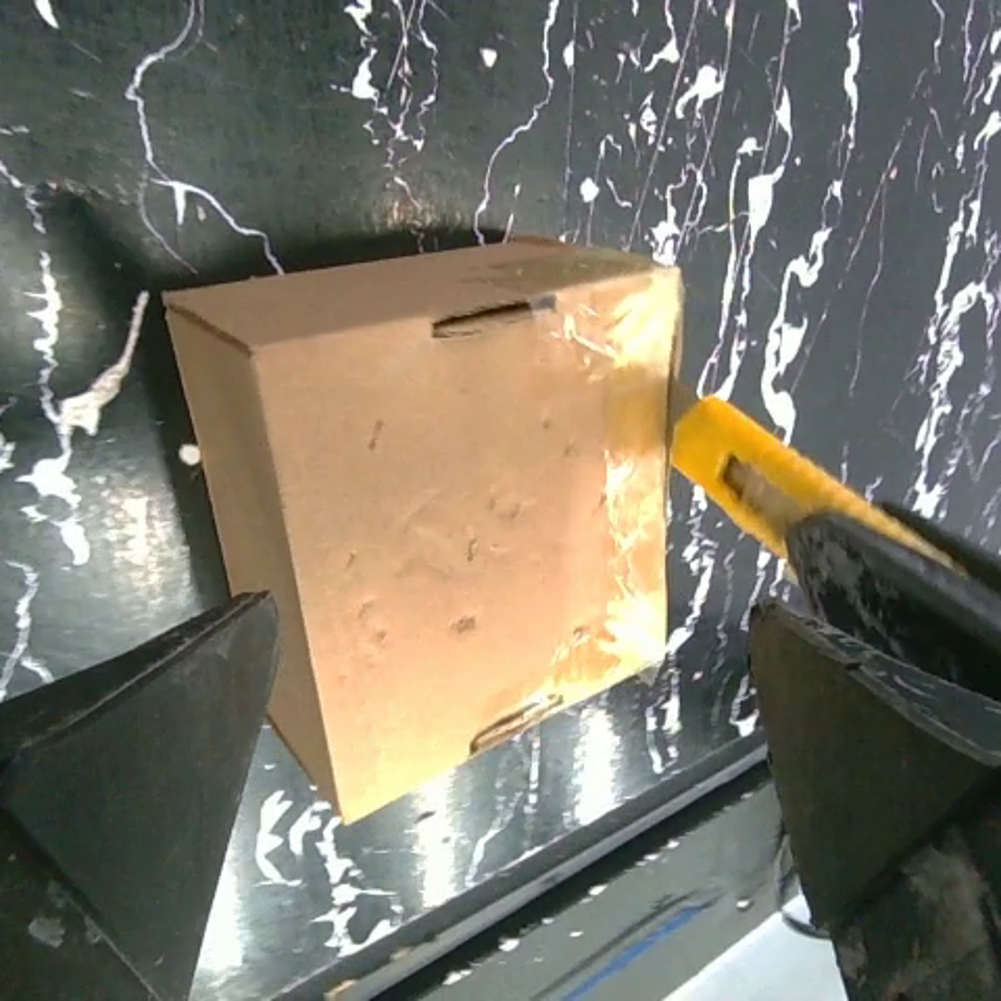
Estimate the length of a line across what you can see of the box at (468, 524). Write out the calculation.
Real size: about 11.2 cm
Edges: (226, 562), (665, 495)
Size in the image = sqrt((665 - 226)^2 + (562 - 495)^2) = 444 px
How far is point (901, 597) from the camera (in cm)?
14.4
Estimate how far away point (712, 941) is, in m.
0.46
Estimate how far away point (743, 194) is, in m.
0.28
